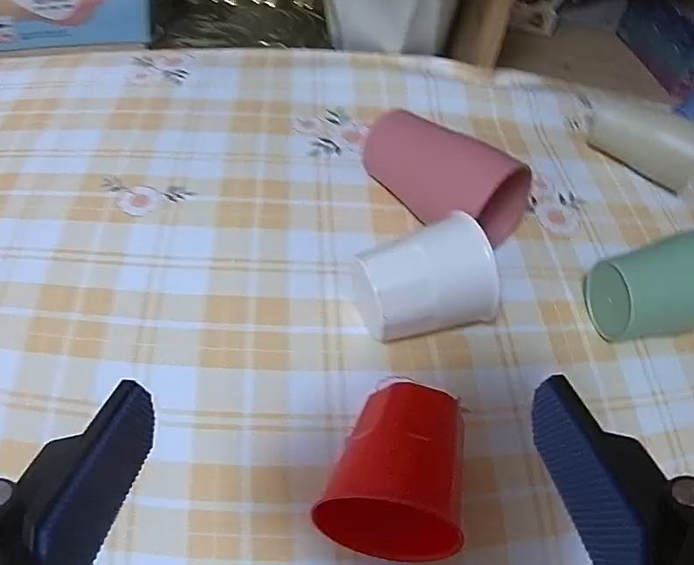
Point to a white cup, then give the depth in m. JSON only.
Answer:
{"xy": [428, 277], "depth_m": 0.278}

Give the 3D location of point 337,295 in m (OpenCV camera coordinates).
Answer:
(-0.006, 0.008, 0.327)

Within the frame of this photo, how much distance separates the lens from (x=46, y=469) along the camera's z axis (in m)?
0.076

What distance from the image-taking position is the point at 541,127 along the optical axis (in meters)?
0.481

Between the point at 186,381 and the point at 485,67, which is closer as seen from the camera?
the point at 186,381

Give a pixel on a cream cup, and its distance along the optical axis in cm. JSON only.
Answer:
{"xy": [644, 141], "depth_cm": 42.7}

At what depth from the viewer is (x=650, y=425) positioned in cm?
29.3

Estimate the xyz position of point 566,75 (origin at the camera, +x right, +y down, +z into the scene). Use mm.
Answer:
(286, -261, 620)

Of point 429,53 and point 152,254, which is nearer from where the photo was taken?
point 152,254

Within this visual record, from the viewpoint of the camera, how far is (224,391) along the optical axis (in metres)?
0.277

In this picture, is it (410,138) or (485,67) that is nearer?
(410,138)

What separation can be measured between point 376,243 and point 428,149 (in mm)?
71

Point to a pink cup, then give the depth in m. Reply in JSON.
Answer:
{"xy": [445, 176], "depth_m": 0.326}

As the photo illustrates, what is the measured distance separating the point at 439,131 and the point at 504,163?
5.5 cm

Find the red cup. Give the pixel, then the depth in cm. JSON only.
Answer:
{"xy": [394, 477], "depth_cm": 19.9}

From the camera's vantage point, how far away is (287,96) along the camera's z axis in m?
0.452

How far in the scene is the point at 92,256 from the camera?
0.317 meters

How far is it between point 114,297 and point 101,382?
0.057 meters

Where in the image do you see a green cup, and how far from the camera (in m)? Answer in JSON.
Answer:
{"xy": [666, 284], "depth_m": 0.295}

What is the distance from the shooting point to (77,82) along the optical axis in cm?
43.5

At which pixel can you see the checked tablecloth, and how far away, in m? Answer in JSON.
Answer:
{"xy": [11, 284], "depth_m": 0.293}

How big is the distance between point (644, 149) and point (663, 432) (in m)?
0.267

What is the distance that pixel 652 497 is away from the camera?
72 mm
